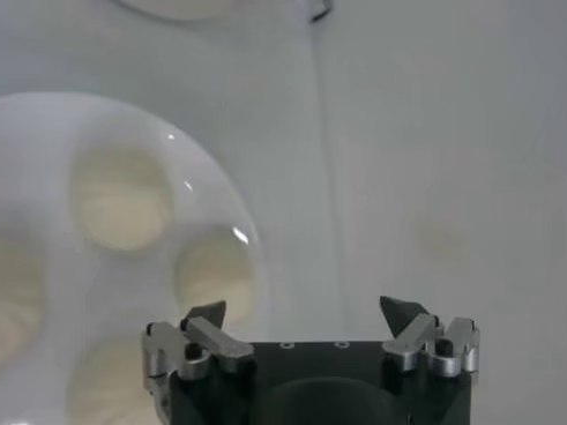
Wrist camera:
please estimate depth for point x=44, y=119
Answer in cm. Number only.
27.1
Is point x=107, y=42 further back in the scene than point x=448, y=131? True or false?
False.
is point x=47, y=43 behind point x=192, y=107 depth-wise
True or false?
False.
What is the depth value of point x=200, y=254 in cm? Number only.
37.2
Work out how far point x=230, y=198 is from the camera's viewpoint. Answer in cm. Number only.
39.9
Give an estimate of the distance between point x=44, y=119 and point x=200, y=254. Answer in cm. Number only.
17.2
